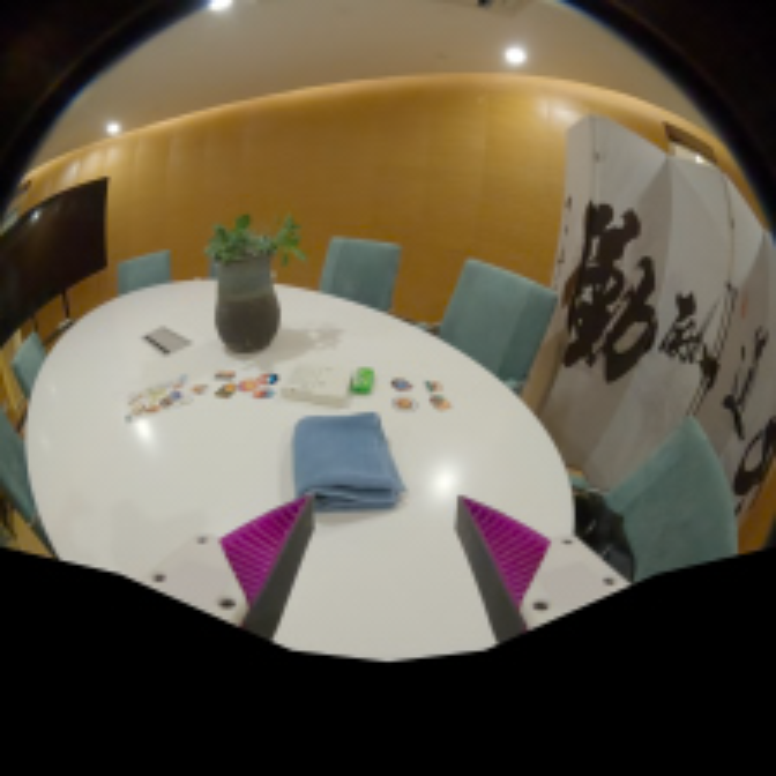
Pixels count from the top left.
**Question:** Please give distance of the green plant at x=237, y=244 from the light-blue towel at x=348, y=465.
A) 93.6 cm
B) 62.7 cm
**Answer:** B

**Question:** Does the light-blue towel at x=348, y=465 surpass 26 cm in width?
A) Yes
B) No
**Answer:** B

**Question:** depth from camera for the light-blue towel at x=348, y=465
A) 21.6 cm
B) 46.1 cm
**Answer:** B

